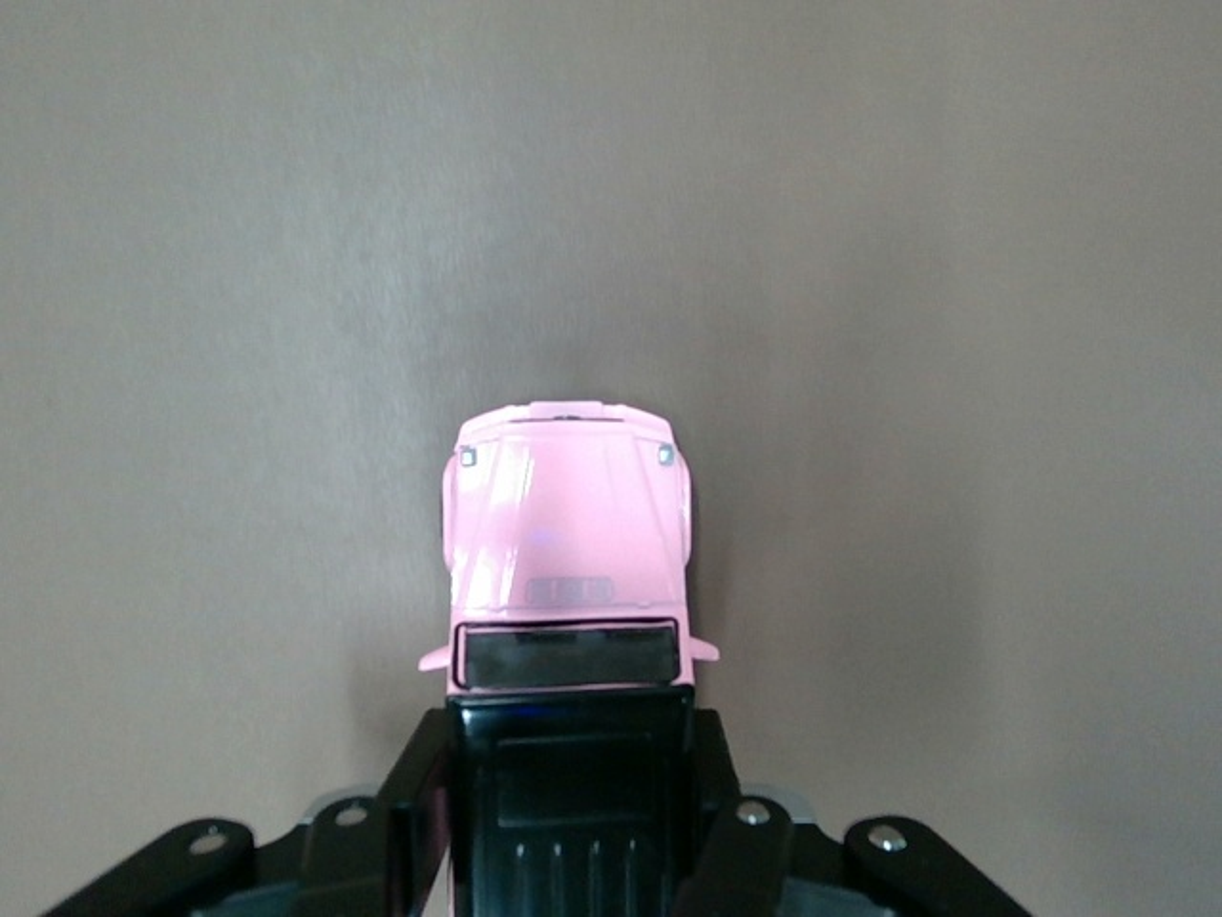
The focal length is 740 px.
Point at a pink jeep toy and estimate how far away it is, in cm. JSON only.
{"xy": [566, 495], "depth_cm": 14.2}
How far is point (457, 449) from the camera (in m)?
0.15
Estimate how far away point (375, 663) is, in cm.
17.4
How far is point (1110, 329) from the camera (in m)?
0.18
